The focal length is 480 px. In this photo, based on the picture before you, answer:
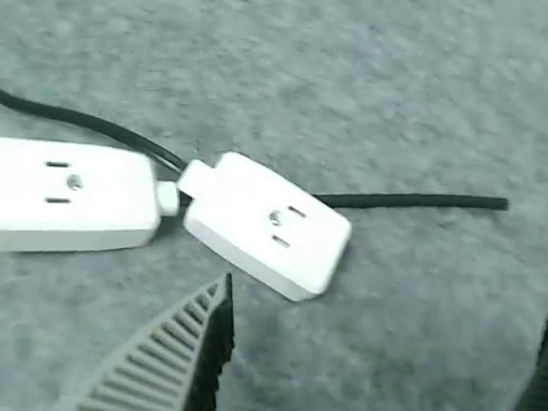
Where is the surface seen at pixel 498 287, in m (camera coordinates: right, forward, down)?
(0.078, 0.166, 0.028)

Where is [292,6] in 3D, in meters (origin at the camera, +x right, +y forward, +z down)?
(0.007, 0.194, -0.079)

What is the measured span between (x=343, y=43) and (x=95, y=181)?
0.370ft

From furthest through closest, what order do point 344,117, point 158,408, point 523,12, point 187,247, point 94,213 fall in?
1. point 523,12
2. point 344,117
3. point 187,247
4. point 94,213
5. point 158,408

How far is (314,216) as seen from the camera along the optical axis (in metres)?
0.142

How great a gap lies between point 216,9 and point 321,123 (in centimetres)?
6.1

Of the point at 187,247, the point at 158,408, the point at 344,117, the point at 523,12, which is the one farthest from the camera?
the point at 523,12

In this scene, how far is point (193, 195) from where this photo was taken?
14.1 cm

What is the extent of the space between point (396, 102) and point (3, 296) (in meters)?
0.148

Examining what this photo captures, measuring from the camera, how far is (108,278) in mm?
143

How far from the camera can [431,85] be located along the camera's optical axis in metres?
0.193

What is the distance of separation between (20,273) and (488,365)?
0.146 meters

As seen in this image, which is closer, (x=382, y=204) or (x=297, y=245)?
(x=297, y=245)

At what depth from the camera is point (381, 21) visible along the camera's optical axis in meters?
0.199

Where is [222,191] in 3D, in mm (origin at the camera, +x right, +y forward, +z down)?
(-15, 141, -4)

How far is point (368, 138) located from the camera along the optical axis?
7.00 inches

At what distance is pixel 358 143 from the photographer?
0.176 meters

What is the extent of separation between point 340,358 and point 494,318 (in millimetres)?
57

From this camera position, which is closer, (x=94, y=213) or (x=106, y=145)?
(x=94, y=213)

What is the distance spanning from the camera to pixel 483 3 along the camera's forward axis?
21.6 cm

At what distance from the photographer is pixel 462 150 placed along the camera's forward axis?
18.4 cm

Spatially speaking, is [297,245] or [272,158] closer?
[297,245]

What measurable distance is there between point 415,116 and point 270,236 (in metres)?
0.085
